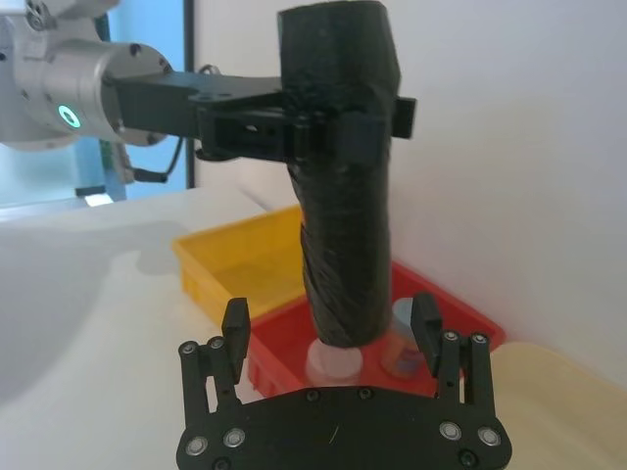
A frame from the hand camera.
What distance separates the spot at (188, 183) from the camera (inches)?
The camera is separated from the spot at (188, 183) by 41.1 in.
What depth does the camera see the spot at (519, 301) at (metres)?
The spot at (519, 301) lies at roughly 0.425 m from the camera.
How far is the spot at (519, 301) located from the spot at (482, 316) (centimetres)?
The spot at (519, 301) and the spot at (482, 316) sit about 4.4 cm from each other.
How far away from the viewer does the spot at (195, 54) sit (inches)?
Measured from the camera, the spot at (195, 54) is 33.9 in away.
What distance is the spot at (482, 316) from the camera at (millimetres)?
The spot at (482, 316) sits 443 mm from the camera.
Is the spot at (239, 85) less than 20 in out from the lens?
Yes
